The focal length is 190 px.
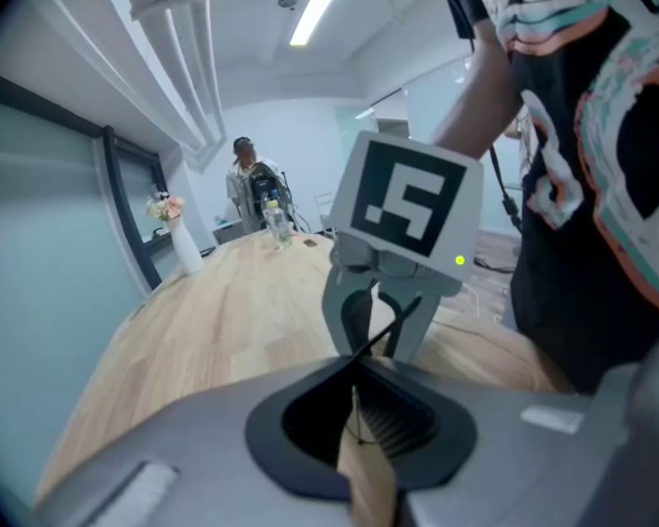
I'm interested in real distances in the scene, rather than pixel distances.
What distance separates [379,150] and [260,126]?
3650 millimetres

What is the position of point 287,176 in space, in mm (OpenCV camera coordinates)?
(-749, -1505, 3101)

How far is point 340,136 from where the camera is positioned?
3.252 m

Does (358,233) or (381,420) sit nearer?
(381,420)

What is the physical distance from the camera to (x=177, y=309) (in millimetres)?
438

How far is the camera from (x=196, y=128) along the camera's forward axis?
1.828 metres

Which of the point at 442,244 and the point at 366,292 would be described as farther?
the point at 366,292

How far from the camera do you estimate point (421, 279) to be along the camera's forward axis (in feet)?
0.419

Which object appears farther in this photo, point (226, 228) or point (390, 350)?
point (226, 228)

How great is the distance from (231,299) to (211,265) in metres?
0.434

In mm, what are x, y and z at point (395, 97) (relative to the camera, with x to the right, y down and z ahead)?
(1227, -3352, 2930)

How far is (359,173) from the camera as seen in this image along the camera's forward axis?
100mm

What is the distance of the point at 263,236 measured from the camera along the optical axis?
3.451 ft

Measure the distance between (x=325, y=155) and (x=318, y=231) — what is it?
1.439 metres

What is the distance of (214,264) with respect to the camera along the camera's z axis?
0.749 metres

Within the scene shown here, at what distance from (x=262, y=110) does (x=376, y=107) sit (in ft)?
7.469

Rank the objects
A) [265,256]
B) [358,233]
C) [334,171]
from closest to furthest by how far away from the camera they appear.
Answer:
[358,233]
[265,256]
[334,171]

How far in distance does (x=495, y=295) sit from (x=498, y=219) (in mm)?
1630

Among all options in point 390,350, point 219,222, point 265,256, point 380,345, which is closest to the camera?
point 390,350

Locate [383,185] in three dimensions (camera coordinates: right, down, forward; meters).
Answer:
(0.028, -0.043, 0.095)

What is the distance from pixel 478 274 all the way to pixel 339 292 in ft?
5.988

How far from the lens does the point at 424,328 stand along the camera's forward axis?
133 mm

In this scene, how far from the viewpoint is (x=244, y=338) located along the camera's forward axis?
0.921 ft
